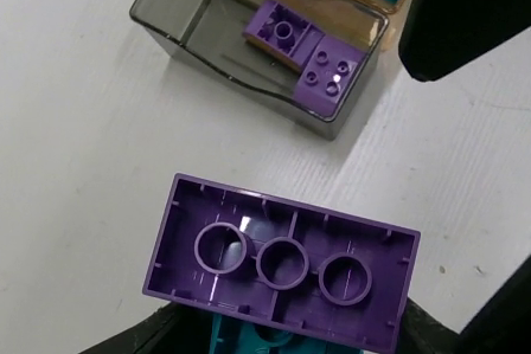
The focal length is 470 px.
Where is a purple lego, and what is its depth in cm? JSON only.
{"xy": [261, 258], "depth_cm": 11.3}
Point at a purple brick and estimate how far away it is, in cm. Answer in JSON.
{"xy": [326, 77], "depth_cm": 32.0}
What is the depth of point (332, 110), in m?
0.32
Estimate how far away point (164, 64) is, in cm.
37.2
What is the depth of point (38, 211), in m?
0.38
